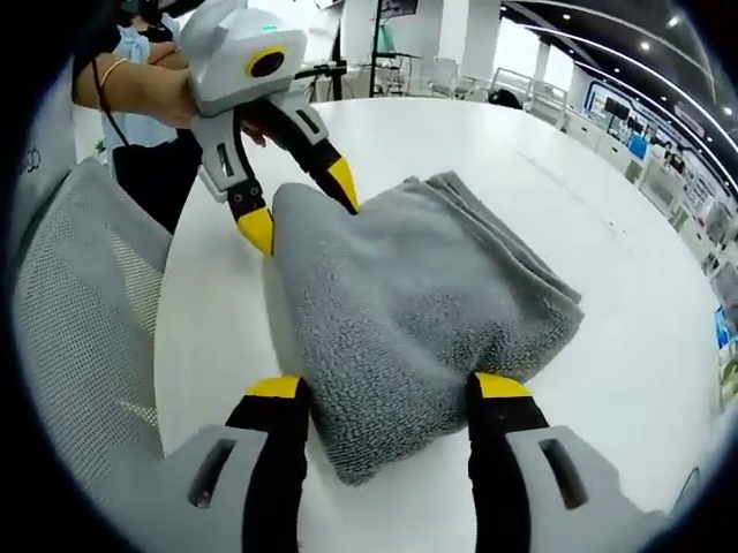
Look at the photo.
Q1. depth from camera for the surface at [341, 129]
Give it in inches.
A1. approximately 15.3 inches

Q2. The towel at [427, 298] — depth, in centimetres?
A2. approximately 13.5 centimetres

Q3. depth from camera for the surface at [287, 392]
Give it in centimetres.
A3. approximately 8.4 centimetres

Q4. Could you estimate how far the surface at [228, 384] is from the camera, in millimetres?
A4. approximately 121 millimetres

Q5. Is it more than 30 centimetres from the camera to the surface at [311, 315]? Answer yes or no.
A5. no

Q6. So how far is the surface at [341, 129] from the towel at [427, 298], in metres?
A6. approximately 0.384 metres

